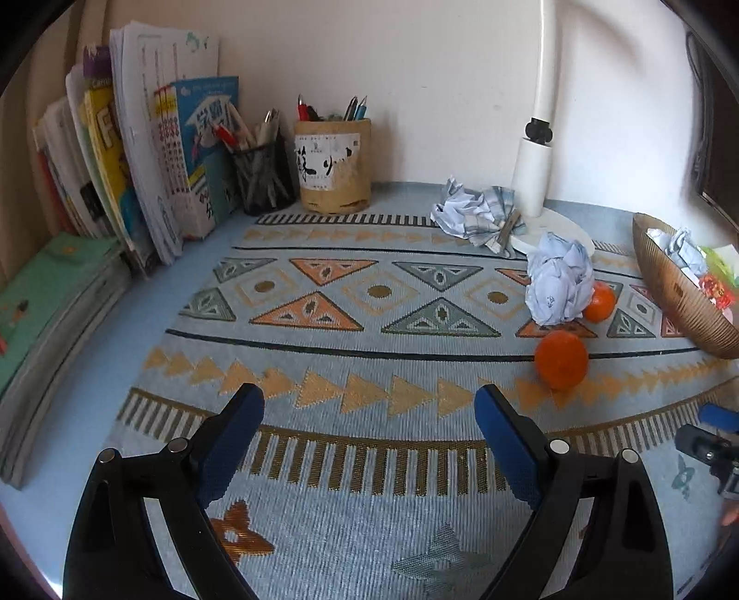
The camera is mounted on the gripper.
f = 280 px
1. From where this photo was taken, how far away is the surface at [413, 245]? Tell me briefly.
The surface at [413, 245] is at a depth of 28.1 centimeters.
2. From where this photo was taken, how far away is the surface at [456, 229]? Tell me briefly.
The surface at [456, 229] is at a depth of 27.7 centimeters.
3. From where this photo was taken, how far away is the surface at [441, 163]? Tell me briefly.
The surface at [441, 163] is at a depth of 36.2 centimeters.
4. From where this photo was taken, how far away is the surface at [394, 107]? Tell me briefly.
The surface at [394, 107] is at a depth of 31.5 centimeters.
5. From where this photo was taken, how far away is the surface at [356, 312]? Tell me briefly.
The surface at [356, 312] is at a depth of 20.9 centimeters.
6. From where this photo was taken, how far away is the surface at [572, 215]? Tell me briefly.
The surface at [572, 215] is at a depth of 34.9 centimeters.
